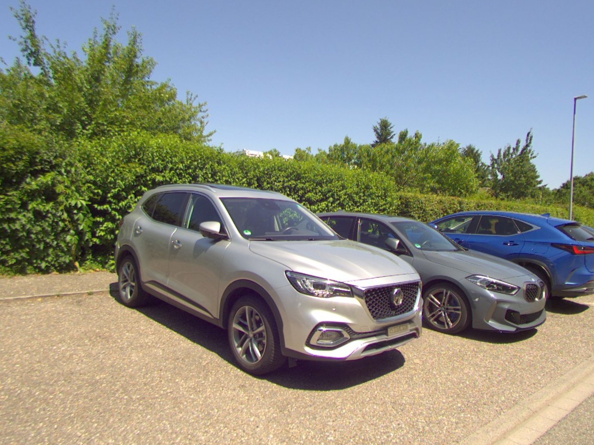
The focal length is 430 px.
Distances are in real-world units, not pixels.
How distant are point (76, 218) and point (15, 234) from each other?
969mm

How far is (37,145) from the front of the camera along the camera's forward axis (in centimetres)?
705

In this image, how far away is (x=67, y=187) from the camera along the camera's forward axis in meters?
7.24

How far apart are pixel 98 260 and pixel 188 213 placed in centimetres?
404

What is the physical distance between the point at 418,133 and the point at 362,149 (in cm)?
263

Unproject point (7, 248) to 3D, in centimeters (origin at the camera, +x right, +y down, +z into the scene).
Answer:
(-470, 40, 681)

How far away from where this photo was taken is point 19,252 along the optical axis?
22.6 ft

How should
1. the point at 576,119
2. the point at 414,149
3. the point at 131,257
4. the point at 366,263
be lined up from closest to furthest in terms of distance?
1. the point at 366,263
2. the point at 131,257
3. the point at 414,149
4. the point at 576,119

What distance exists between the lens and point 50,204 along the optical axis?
682 centimetres

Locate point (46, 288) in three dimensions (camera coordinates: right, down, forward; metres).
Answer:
(-3.64, 0.92, 6.13)

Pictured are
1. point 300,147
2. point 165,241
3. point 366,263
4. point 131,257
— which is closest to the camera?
point 366,263

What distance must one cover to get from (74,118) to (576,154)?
86.4ft

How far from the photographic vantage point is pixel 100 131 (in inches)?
358

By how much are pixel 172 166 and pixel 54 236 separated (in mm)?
2445

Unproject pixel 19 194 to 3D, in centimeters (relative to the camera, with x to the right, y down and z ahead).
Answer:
(-453, -44, 686)

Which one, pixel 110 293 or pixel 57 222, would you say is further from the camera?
pixel 57 222

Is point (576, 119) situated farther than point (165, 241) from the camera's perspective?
Yes

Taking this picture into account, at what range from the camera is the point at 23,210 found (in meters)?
6.84

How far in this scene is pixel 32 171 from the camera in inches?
299

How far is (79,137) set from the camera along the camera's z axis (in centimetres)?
862

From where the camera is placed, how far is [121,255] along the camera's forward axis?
5990mm

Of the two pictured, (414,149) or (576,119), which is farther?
(576,119)

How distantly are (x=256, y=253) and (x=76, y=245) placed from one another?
5.05 metres
